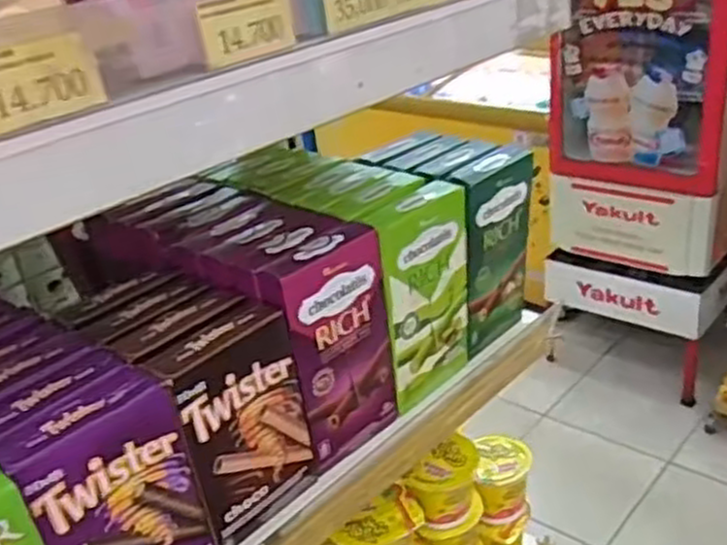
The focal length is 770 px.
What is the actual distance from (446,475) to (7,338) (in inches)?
14.74

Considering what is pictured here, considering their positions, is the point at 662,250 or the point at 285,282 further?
the point at 662,250

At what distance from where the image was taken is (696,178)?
6.235 ft

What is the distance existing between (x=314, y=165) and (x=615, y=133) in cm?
158.1

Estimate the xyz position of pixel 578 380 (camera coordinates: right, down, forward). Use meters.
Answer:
(0.669, 0.337, 2.345)

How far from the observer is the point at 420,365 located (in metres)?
0.59

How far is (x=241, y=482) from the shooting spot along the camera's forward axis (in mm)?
480

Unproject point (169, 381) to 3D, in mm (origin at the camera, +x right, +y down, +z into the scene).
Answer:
(-105, 60, 423)

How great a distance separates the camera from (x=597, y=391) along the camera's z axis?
232.4 centimetres

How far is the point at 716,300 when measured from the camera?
6.794ft

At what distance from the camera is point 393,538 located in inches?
24.61

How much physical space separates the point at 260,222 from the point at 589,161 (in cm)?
171.9

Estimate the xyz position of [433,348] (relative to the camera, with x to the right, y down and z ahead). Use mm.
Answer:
(55, 60, 595)

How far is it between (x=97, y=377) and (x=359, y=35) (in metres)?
0.23

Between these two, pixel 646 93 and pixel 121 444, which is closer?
pixel 121 444

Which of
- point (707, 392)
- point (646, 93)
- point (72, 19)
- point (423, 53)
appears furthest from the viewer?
point (707, 392)

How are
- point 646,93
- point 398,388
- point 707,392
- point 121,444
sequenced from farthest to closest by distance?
1. point 707,392
2. point 646,93
3. point 398,388
4. point 121,444

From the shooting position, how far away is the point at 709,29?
71.01 inches

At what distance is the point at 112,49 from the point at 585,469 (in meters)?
1.92

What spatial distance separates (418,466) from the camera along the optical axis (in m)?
0.68

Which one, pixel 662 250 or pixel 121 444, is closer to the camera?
pixel 121 444

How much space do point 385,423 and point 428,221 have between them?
155 millimetres

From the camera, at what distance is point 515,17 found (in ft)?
1.70
